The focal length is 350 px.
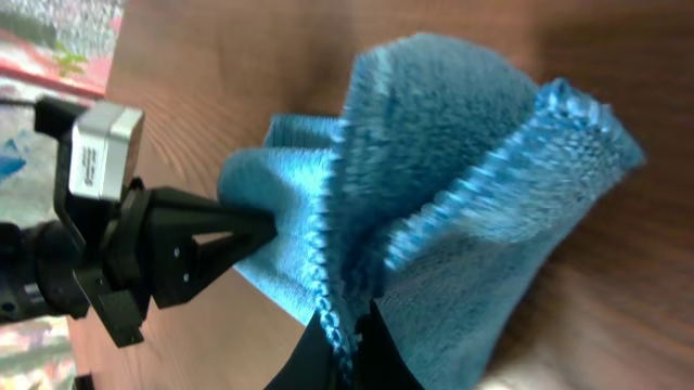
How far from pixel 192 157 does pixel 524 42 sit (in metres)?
0.33

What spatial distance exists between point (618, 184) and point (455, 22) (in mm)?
105

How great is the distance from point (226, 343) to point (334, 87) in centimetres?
22.1

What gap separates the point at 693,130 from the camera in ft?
0.36

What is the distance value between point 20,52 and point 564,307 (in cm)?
110.8

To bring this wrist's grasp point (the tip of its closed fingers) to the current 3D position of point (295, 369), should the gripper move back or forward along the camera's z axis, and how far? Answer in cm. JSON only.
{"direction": "back", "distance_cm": 3.7}

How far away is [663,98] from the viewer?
116mm

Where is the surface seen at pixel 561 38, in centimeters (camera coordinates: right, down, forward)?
(8.7, -6.2, 13.9)

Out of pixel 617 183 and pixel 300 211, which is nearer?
pixel 617 183

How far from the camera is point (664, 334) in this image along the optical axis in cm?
10.9

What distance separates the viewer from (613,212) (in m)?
0.12

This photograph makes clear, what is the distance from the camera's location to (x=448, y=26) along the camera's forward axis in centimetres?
17.6

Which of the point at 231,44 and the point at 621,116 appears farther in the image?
the point at 231,44

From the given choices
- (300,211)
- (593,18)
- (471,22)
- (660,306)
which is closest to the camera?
(660,306)

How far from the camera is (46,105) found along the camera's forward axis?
167mm

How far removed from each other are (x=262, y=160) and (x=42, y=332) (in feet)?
4.11

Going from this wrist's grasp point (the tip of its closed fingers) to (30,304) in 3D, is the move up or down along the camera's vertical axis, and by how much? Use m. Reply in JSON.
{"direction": "down", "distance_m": 0.028}

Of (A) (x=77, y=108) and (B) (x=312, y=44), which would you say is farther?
(B) (x=312, y=44)

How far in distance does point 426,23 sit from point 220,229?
17.0 cm

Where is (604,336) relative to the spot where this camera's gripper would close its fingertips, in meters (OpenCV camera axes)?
(0.089, 0.014, 0.024)

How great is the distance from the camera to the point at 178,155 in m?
0.41

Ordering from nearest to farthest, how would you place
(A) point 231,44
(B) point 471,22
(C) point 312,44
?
(B) point 471,22
(C) point 312,44
(A) point 231,44

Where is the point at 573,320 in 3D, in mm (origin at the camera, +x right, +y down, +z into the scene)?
(83, 46, 126)

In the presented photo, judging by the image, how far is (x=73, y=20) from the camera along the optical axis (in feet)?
2.68

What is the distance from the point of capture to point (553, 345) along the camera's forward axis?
0.423ft

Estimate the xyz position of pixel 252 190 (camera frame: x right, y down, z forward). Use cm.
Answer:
(-6.2, -0.2, 24.0)

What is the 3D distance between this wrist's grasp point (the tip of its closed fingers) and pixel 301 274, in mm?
127
